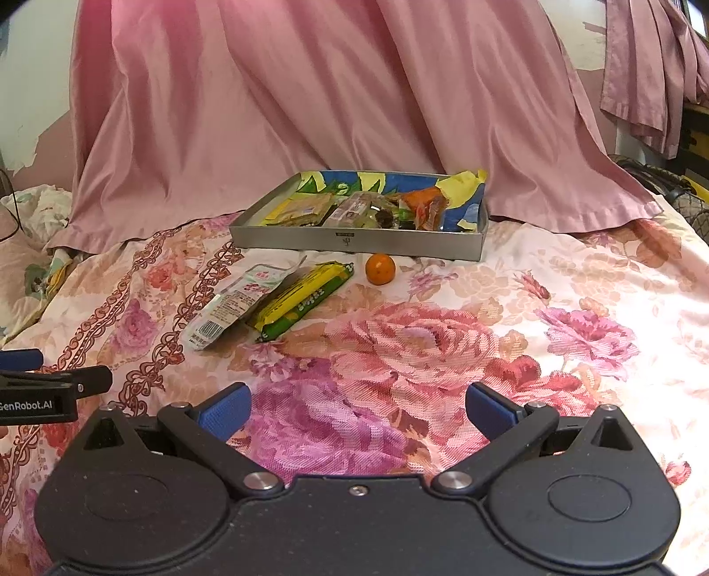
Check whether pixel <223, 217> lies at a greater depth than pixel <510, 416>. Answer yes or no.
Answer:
Yes.
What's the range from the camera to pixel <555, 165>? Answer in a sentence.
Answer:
I'd estimate 47.0 centimetres.
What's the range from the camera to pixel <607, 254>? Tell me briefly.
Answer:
Close to 34.7 centimetres.
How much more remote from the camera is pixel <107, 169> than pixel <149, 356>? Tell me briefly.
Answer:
23.8 centimetres more distance.
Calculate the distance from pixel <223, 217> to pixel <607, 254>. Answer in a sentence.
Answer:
It comes to 61.7 centimetres.
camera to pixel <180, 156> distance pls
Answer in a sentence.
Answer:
I'd say 61.0 centimetres.
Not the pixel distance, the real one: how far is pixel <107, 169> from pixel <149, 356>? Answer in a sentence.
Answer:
It's about 55.4 centimetres.
